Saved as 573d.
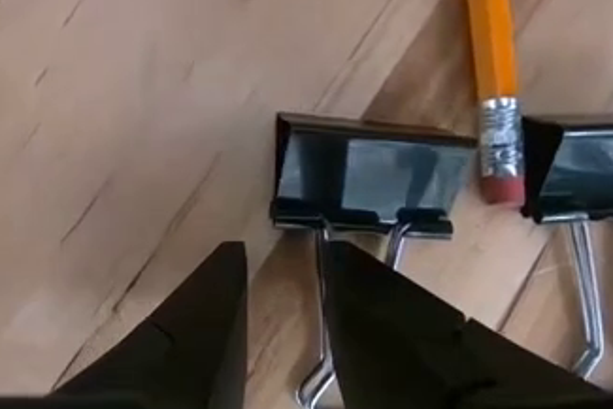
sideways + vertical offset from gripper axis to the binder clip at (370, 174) About 0.5 inches right and 0.7 inches up.
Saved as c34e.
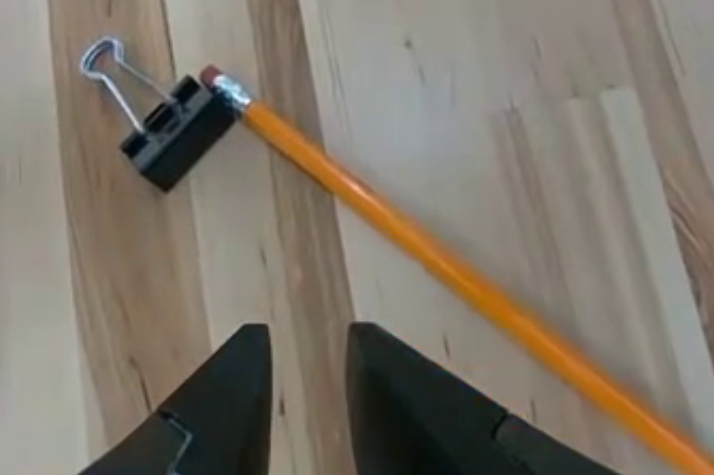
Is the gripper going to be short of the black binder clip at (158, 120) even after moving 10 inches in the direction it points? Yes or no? No
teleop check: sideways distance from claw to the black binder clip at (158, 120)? Should be 1.7 inches left.
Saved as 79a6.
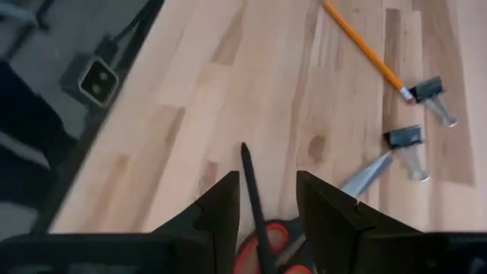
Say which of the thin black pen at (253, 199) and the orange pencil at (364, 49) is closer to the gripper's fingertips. It's the thin black pen.
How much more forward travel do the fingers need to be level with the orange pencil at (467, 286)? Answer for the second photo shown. 3.1 inches.
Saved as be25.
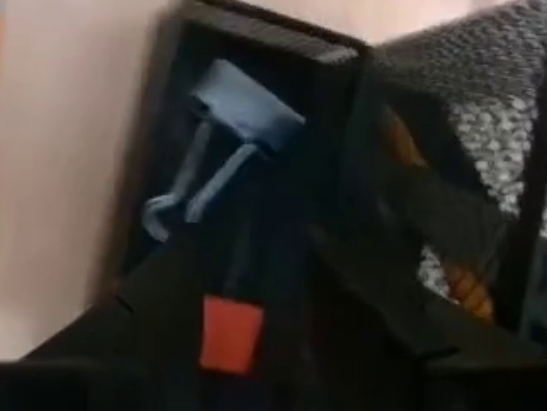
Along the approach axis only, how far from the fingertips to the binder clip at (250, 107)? 2.5 inches forward.
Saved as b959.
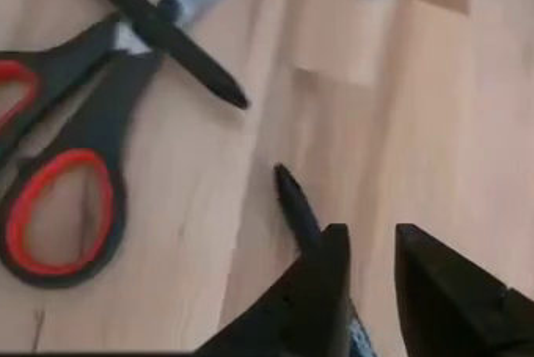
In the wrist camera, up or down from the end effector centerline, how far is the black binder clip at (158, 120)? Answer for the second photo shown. Just 0.6 inches up.
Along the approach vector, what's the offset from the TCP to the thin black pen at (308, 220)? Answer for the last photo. Something like 3.1 inches.
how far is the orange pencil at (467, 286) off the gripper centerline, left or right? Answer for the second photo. About 1.9 inches right.
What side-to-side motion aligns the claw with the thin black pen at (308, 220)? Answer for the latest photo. Roughly 0.8 inches left.
